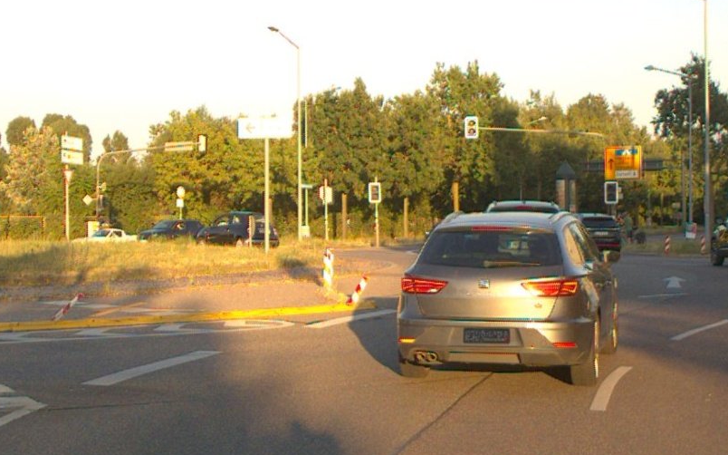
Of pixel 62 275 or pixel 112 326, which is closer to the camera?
pixel 112 326

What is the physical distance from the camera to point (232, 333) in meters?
16.4

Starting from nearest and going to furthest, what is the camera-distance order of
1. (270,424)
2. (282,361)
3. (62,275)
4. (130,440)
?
(130,440) → (270,424) → (282,361) → (62,275)

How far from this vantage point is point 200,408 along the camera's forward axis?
35.3 feet

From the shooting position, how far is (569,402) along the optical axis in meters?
11.5

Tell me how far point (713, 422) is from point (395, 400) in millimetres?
2406

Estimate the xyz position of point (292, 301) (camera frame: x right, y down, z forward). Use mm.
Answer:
(-1047, 1030, 21329)

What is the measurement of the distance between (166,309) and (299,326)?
2.96 meters

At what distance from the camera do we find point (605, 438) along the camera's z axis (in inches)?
389

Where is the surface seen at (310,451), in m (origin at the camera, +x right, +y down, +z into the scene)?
(-0.34, 1.32, 9.07)

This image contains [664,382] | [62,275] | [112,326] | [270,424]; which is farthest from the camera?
[62,275]

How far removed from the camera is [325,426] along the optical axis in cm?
1005

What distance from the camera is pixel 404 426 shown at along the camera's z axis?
10.2 m

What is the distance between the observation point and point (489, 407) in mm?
11282

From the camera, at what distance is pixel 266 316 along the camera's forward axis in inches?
729

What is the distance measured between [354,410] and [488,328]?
1382 mm

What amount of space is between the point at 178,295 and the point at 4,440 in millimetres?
12815

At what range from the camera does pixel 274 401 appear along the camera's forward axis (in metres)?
11.4

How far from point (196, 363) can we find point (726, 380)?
4809 millimetres

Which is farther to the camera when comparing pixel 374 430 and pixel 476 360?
pixel 476 360

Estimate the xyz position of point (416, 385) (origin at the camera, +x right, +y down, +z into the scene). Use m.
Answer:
(0.43, 1.26, 12.31)

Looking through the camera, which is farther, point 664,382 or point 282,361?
point 282,361

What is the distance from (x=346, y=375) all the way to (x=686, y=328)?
6774 mm
